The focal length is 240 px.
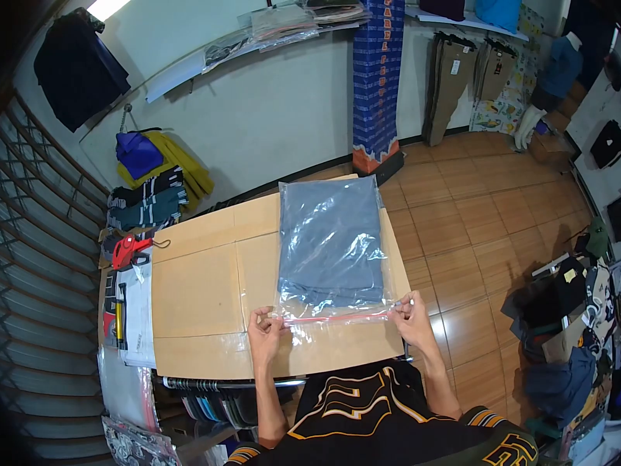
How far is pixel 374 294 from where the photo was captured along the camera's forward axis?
1.695 feet

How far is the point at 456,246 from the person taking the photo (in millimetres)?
1452

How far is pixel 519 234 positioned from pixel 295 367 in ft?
6.19

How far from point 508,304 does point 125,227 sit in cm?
231.1

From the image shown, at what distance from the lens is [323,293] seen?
537mm

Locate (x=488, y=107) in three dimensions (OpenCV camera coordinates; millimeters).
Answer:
(1622, -1203, 1525)

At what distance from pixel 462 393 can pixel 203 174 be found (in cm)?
238.8

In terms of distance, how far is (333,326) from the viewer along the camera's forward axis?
52.0cm

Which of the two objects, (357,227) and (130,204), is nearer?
(357,227)

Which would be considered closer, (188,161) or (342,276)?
(342,276)

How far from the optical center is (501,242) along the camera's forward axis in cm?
137.3

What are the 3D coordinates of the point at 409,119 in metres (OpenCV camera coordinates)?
(0.770, -0.910, 1.626)

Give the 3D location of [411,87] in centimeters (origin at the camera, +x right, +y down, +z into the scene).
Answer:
(73.6, -110.5, 143.1)

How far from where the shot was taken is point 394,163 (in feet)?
5.60

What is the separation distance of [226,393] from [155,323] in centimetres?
36.7

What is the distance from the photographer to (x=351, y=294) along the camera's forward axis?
52.5cm

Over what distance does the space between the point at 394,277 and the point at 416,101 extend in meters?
1.66

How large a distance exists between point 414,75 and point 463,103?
0.55 meters

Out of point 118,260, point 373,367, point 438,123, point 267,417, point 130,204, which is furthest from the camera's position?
point 438,123

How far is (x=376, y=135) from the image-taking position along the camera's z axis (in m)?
1.47

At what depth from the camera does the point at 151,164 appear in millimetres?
1217

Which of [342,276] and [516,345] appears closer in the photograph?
[342,276]

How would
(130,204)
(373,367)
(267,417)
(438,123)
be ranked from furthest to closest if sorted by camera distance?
(438,123) > (130,204) > (373,367) > (267,417)
